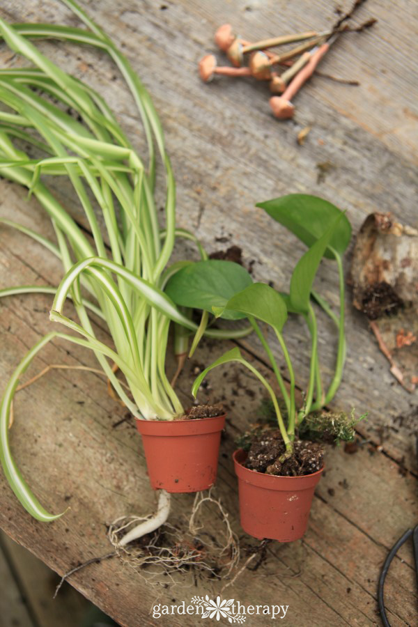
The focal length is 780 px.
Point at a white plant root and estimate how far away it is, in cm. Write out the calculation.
Position in the image: (145, 522)
Edge pixels: (115, 546), (170, 503)
Span in the image = √((170 - 115)² + (546 - 503)²) = 70 px
Real span ≈ 4.3 cm
Depth = focal length × real span / span in the image = 780 × 4.3 / 70 = 47.9 cm
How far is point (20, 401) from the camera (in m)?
0.52
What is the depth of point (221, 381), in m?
0.52
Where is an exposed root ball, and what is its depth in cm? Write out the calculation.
Position in the image: (180, 546)
Edge pixels: (115, 550), (237, 542)
Span in the image = √((237 - 115)² + (550 - 542)²) = 122 px
Real span ≈ 7.8 cm
Depth = focal length × real span / span in the image = 780 × 7.8 / 122 = 49.9 cm
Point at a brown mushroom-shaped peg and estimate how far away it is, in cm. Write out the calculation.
Position in the image: (296, 84)
Edge pixels: (275, 116), (325, 43)
Span in the image = √((325 - 275)² + (116 - 43)²) = 88 px
Real span ≈ 6.1 cm
Depth = focal length × real span / span in the image = 780 × 6.1 / 88 = 54.1 cm
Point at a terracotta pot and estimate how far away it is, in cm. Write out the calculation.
Position in the image: (274, 502)
Edge pixels: (235, 470), (306, 525)
Span in the image = √((306 - 235)² + (525 - 470)²) = 90 px
Real span ≈ 5.3 cm
Depth = focal length × real span / span in the image = 780 × 5.3 / 90 = 45.9 cm
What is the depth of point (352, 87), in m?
0.55
